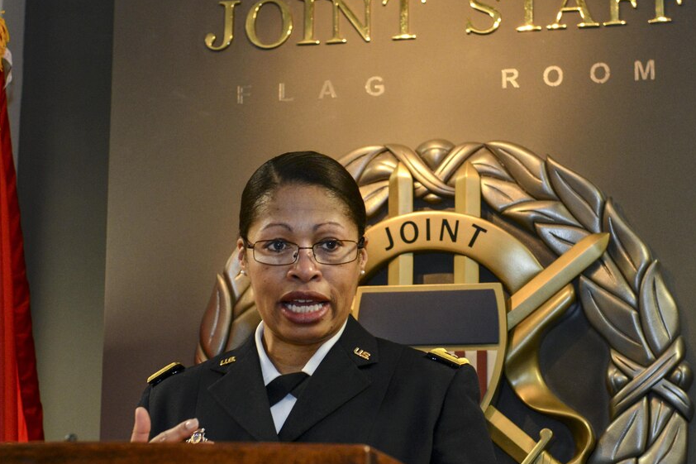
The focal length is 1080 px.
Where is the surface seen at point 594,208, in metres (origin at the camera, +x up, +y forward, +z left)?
(0.06, 2.71, -0.61)

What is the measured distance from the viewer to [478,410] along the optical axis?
5.04 ft

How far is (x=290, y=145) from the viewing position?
9.72ft

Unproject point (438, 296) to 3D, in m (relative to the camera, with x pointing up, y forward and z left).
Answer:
(-0.16, 2.71, -0.23)

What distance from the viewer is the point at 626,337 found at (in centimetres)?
262

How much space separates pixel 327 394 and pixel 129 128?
67.0 inches

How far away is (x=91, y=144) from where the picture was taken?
11.3 ft

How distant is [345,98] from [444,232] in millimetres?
482

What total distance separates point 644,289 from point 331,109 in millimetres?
953

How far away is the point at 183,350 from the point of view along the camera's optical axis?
2.90 m

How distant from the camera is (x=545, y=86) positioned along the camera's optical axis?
285cm

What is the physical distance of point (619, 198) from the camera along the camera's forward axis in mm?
2733

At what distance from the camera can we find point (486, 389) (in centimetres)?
263

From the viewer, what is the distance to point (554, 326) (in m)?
2.68

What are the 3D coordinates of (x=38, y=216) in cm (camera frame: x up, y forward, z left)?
(5, 342, 99)

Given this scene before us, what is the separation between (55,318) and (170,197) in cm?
68

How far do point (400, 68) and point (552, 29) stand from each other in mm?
411

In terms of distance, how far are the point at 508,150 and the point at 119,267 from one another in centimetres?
111
